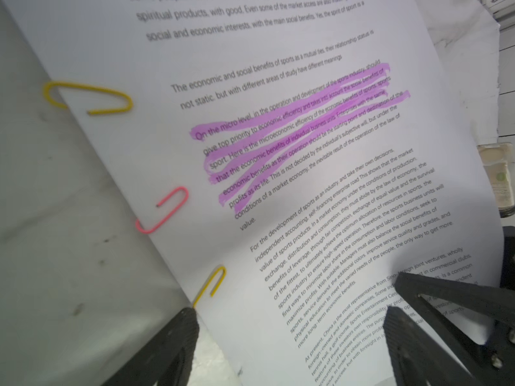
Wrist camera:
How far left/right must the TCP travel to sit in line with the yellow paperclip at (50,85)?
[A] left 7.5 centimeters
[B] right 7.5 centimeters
[A] left 7.5 centimeters
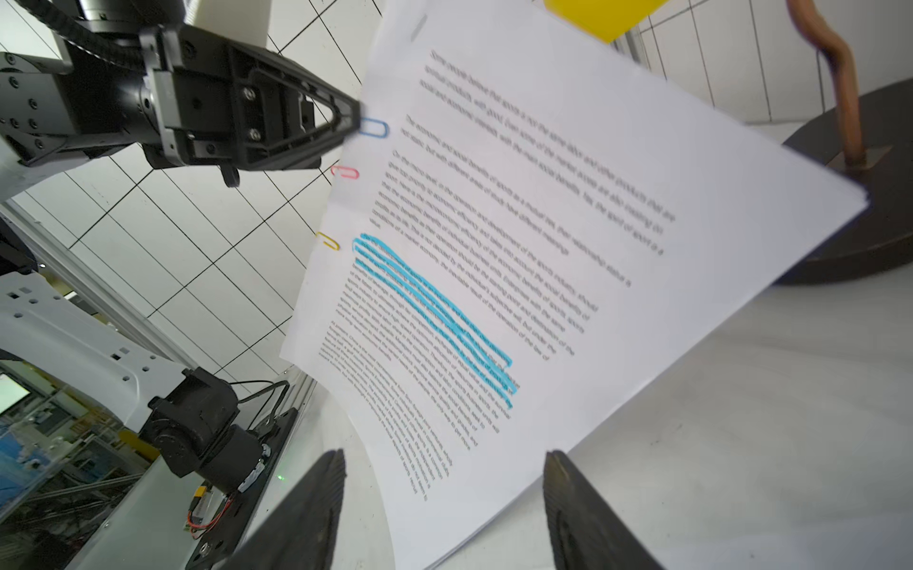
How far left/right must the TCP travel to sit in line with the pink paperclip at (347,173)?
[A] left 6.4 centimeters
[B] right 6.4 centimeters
[A] left 6.4 centimeters
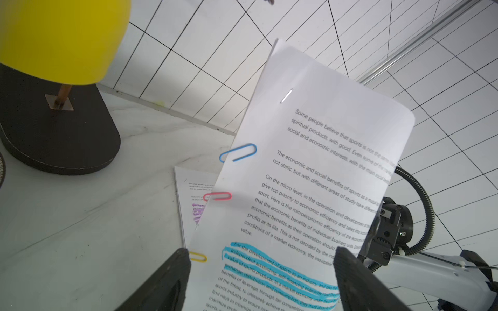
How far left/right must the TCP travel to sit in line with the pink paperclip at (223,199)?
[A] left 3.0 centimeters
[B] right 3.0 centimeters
[A] left 3.0 centimeters
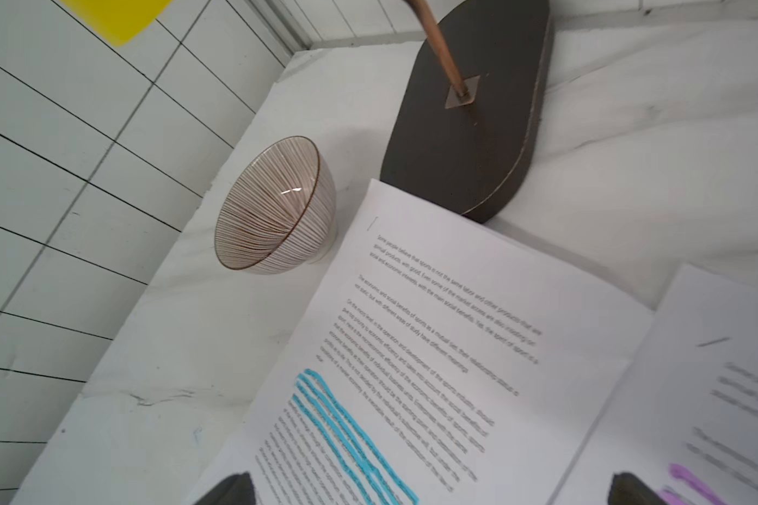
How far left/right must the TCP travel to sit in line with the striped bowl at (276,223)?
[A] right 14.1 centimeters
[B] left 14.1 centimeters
[B] left 14.1 centimeters
